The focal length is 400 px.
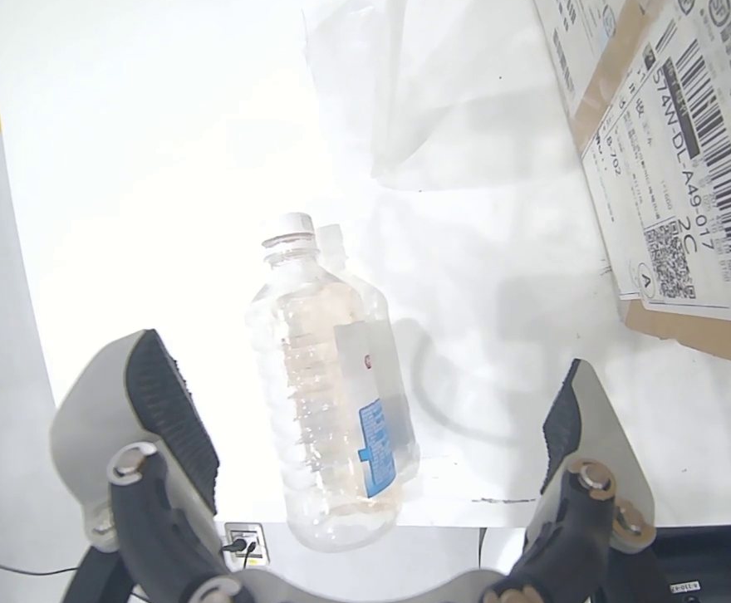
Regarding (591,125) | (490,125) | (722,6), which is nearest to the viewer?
(722,6)

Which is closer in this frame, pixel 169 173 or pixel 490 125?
pixel 490 125

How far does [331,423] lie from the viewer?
0.183m

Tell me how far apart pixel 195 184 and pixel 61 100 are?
0.416ft

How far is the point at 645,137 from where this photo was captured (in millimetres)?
118

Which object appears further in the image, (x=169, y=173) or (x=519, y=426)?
(x=169, y=173)

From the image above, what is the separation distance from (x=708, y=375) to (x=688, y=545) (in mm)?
531

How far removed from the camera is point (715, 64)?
0.261 feet

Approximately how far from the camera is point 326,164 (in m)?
0.230

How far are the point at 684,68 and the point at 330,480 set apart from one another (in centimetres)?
18.7

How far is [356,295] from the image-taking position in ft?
0.710

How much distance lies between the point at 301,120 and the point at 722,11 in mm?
195

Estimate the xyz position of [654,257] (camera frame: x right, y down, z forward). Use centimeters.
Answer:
(9.8, -1.5, 13.3)

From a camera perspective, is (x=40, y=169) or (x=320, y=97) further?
(x=40, y=169)

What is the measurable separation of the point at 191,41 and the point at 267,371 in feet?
0.684

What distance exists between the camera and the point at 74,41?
0.273m

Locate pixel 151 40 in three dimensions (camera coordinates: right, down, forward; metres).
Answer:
(-0.133, -0.162, 0.256)

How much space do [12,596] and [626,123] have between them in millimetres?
2103

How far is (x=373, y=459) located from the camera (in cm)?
19.4

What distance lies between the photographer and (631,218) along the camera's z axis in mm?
144

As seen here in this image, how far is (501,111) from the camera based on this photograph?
20.4cm

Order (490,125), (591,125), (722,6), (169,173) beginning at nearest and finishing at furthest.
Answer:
(722,6) < (591,125) < (490,125) < (169,173)

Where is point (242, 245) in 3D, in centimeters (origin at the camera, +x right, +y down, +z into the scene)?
(-7.5, -3.4, 24.7)
